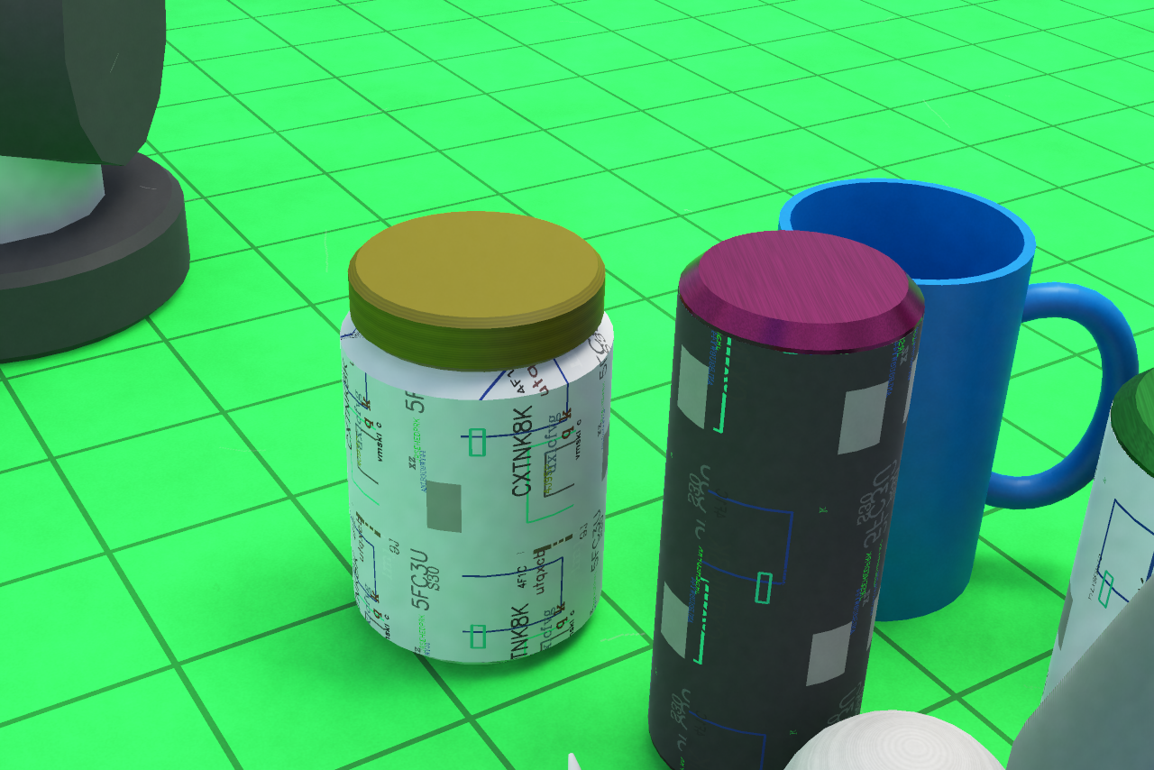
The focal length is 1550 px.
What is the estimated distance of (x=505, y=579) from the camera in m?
0.403

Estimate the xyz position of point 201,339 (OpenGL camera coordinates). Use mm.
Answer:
(-139, 17, -576)

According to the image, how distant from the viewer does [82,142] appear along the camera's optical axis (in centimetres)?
53.4

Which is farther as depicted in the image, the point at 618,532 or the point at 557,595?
the point at 618,532

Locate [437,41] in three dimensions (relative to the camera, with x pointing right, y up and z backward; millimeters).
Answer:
(-79, 196, -883)

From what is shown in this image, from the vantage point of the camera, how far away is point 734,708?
0.364 m

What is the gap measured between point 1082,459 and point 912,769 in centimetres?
16.3

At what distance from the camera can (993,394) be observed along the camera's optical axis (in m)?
0.418

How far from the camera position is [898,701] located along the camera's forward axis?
1.364 ft

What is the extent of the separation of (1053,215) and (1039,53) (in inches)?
9.29

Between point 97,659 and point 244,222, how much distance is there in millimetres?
284

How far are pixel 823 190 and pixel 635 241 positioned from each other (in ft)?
0.736

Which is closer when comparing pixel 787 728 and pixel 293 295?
pixel 787 728

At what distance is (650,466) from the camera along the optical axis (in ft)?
1.676

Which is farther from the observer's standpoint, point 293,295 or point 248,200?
point 248,200

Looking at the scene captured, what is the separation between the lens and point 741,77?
84.5 centimetres

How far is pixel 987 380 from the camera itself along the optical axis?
1.355 feet
